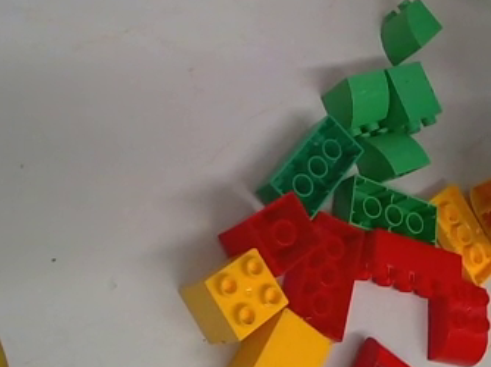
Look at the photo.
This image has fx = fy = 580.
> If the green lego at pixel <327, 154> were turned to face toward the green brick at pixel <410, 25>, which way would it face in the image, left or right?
right
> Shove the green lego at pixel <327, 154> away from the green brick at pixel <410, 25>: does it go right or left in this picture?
left
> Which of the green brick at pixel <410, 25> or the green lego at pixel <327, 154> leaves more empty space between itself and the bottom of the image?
the green brick
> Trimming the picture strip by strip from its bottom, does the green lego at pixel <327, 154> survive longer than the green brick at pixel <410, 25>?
no
